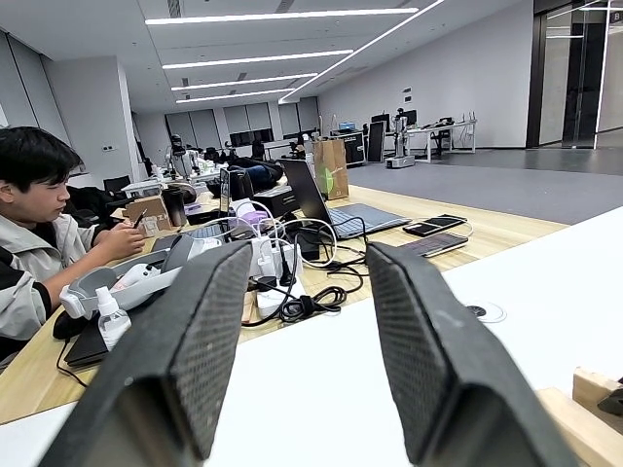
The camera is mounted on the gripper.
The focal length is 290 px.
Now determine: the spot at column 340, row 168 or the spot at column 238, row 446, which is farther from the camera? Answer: spot at column 340, row 168
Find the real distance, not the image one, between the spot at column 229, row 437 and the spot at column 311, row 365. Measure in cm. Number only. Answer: 12.8
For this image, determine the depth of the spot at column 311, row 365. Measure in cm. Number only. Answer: 39.9
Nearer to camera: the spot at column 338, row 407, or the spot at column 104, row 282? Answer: spot at column 338, row 407
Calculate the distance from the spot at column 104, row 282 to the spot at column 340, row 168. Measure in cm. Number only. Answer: 106.8
